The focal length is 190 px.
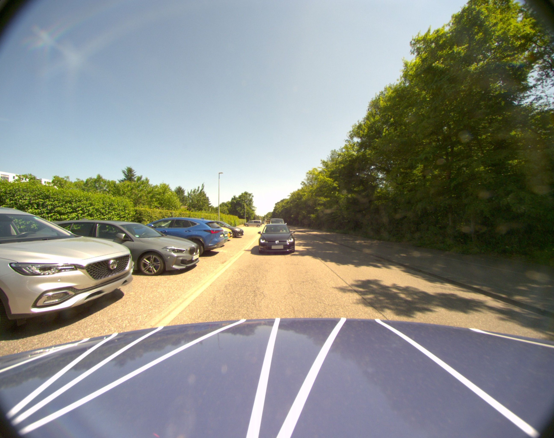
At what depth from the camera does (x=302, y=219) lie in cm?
5948

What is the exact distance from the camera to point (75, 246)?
382 cm

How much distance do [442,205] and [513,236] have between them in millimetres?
3237

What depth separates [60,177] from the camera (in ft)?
104

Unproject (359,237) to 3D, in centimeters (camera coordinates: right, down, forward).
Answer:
(874, 176, 2082)

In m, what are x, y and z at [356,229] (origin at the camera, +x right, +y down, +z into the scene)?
(8.79, 0.95, 21.76)

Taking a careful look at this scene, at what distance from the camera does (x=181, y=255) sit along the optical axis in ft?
18.0

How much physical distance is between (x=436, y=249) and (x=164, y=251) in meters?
13.5

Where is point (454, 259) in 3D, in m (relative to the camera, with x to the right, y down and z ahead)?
(8.47, 1.83, 9.34)

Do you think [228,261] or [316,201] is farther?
[316,201]

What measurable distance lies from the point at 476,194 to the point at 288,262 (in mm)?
8581

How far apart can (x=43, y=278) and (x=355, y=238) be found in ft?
70.5

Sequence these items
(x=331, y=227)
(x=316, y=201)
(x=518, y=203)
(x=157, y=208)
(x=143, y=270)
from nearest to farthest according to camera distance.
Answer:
1. (x=143, y=270)
2. (x=518, y=203)
3. (x=157, y=208)
4. (x=331, y=227)
5. (x=316, y=201)

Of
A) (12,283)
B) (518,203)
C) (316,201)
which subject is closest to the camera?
(12,283)

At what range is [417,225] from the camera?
574 inches

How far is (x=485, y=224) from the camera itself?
31.5 ft

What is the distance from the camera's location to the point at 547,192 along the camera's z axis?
5.78m

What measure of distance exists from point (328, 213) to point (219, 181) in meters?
18.7

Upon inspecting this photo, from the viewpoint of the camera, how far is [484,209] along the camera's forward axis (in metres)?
8.23

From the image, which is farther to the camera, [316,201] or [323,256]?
[316,201]

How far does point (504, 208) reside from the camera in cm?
667

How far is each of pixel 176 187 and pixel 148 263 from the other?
70.9 metres
